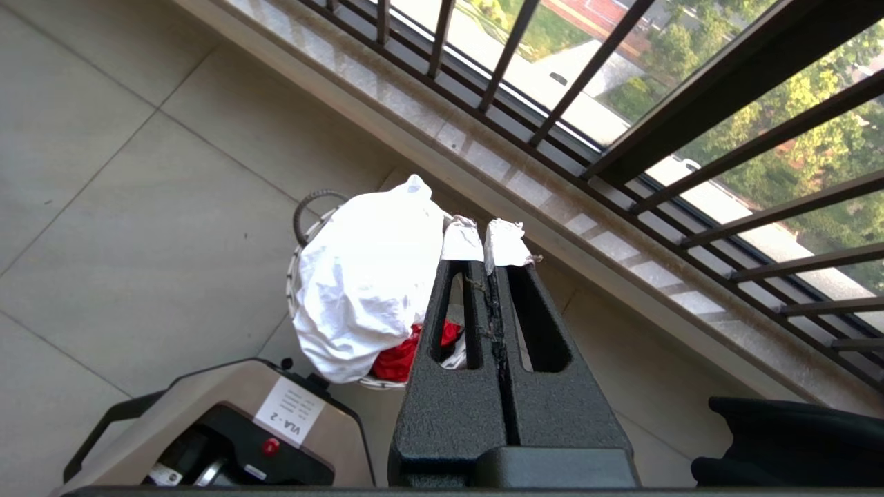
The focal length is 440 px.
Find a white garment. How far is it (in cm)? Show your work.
Position in the image: (369, 259)
Endpoints: (326, 225), (412, 324)
Size in pixels = sqrt((412 - 326)**2 + (324 - 225)**2) = 131 px
Physical size ~ 22.4 cm
Depth = focal length * physical size / size in pixels = 440 * 22.4 / 131 = 75.2 cm
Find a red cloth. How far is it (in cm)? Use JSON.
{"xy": [394, 361], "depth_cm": 73.1}
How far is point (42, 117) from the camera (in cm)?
98.8
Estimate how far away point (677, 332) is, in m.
0.924
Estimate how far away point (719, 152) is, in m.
0.637
